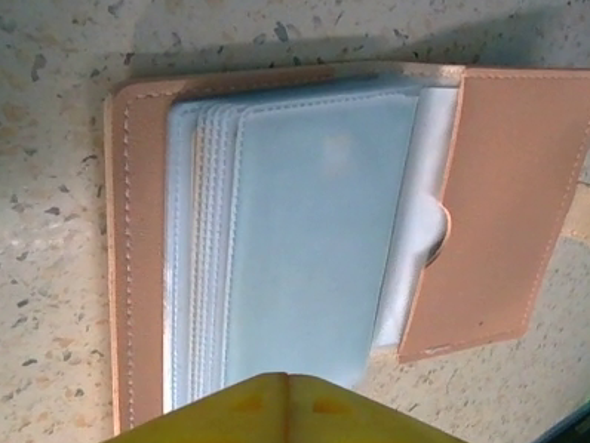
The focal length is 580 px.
[request] Estimate how far from the lens the surface at 252,440 is. (in cm) Round it. Number only.
[reply] 7
[request] Is the surface at 120,188 or the top sleeve located at 309,240 the nearer one?
[reply] surface at 120,188
[request] How far is the surface at 97,181 from where the picture was taken? (in cm) Round it. Number only.
[reply] 12
[request] is the camera less than 32 cm away from the surface at 131,417
[reply] Yes
